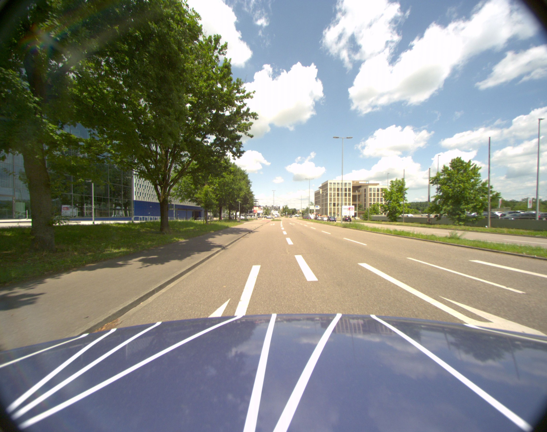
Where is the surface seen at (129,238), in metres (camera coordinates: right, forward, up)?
(-8.68, 11.46, -1.22)

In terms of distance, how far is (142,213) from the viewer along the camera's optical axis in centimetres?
3650

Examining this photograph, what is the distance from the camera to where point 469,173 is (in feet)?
88.1

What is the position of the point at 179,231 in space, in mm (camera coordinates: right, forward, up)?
(-8397, 16903, -1216)

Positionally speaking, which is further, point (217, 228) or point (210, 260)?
point (217, 228)

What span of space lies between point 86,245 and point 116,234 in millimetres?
3375

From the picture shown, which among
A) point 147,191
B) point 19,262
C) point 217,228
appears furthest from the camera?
point 147,191

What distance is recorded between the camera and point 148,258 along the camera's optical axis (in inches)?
284

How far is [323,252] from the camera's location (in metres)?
8.63

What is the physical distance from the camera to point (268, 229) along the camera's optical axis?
24.0 m

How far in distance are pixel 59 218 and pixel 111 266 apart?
3.01 m

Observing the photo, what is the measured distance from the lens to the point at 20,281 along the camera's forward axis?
4.46m

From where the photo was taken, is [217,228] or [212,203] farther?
[212,203]

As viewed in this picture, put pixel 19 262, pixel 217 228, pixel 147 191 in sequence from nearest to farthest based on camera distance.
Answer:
pixel 19 262 < pixel 217 228 < pixel 147 191

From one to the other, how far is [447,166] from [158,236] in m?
39.7

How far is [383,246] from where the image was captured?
9841mm

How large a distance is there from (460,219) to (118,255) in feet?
132

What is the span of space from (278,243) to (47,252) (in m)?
9.68

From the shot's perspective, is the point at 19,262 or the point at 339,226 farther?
the point at 339,226

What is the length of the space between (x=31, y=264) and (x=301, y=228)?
2017 cm

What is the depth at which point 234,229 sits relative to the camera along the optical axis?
21861 mm

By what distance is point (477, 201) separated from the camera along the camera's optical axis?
27045 millimetres

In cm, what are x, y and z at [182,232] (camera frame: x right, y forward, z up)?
(-816, 1700, -123)
